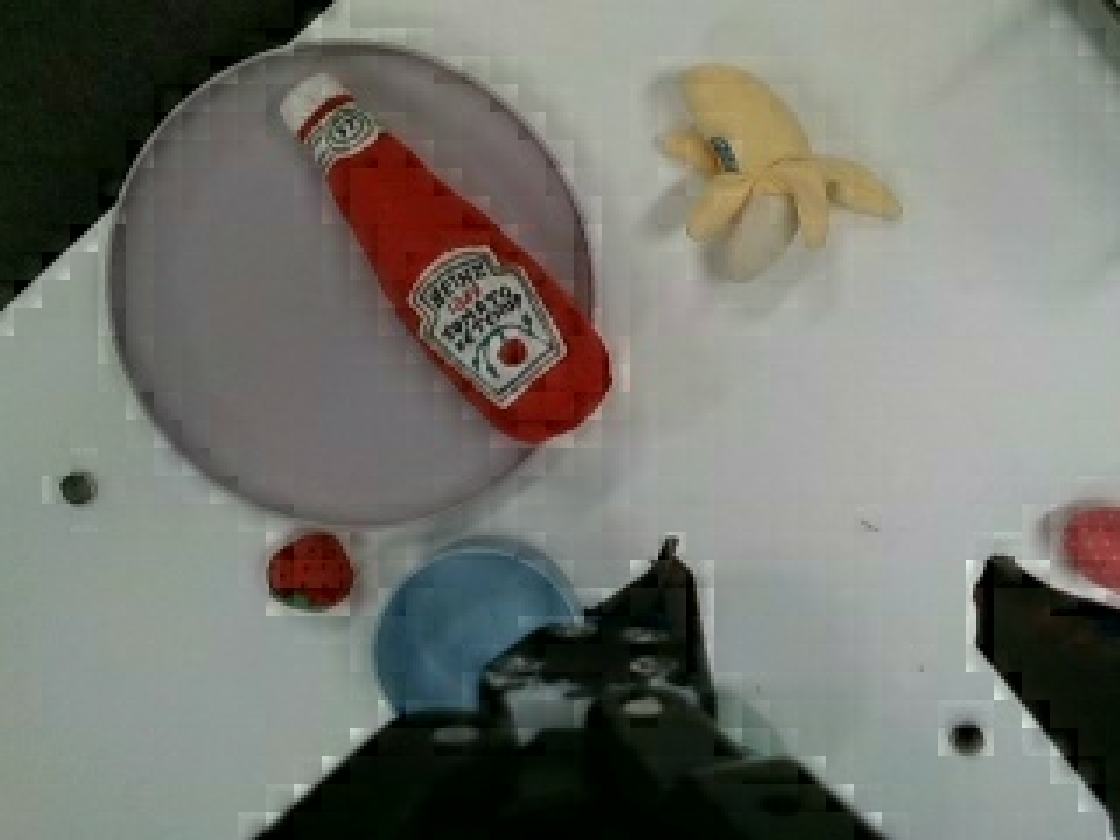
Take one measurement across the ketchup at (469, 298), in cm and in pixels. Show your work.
Actual span ≈ 22.1 cm
Endpoints: (280, 109), (587, 416)
Span in the image = √((587 − 280)² + (416 − 109)²) = 434 px
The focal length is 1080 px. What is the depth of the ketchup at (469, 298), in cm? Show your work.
Depth = focal length × actual span ÷ span in the image = 1080 × 22.1 ÷ 434 = 55.0 cm
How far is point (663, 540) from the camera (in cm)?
57.4
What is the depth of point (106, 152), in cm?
116.7
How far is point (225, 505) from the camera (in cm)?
57.1
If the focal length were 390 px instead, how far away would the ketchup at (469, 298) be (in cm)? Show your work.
Depth = focal length × actual span ÷ span in the image = 390 × 22.1 ÷ 434 = 19.9 cm
